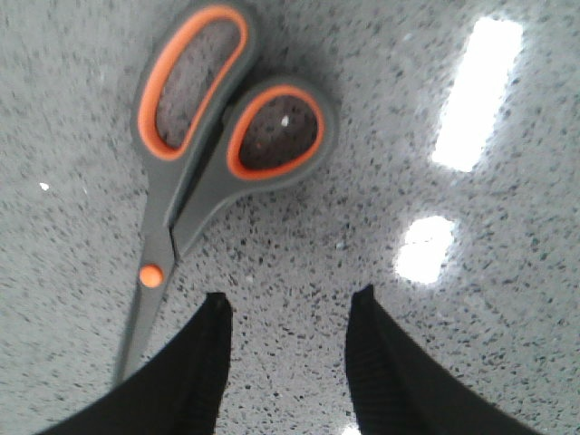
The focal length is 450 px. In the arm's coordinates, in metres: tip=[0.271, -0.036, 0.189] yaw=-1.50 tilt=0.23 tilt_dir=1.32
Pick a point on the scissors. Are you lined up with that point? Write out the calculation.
Scissors: pixel (190, 189)
Where the gripper would land: (325, 232)
Offset right in the picture ≈ -0.056 m
Offset up in the picture ≈ 0.014 m
Picture right, in the arm's axes = (cos(yaw), sin(yaw)) = (cos(-1.50), sin(-1.50)) = (0.071, -0.997)
Picture up, in the arm's axes = (-sin(yaw), cos(yaw)) = (0.997, 0.071)
Move = offset right × picture right + offset up × picture up = -0.056 × (0.071, -0.997) + 0.014 × (0.997, 0.071) = (0.010, 0.057) m
Goal = tip + move = (0.271, -0.036) + (0.010, 0.057) = (0.281, 0.021) m
Length of the move = √(0.010² + 0.057²) = 0.058 m
Lined up (within 0.02 m)? 0.058 ≥ 0.02, so no
